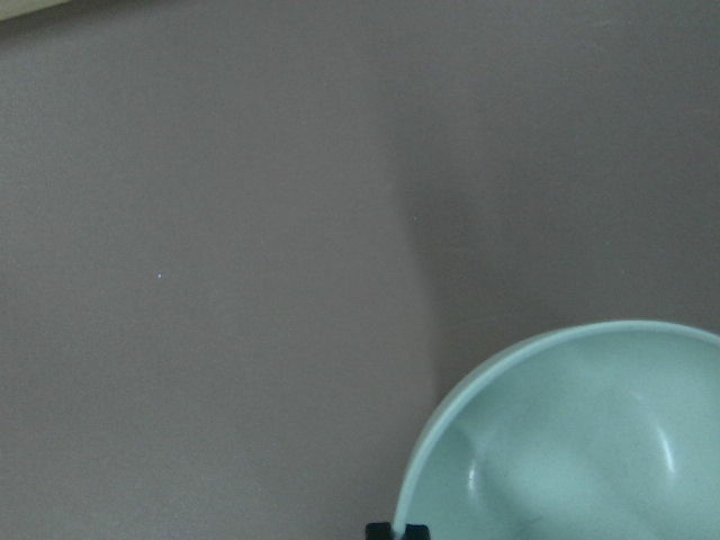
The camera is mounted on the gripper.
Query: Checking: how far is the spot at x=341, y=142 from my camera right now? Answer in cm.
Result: 19.6 centimeters.
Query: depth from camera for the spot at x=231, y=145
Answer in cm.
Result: 19.5 centimeters.
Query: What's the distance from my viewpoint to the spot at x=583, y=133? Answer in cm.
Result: 19.8 centimeters.
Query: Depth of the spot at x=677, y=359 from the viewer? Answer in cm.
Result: 18.2 centimeters.
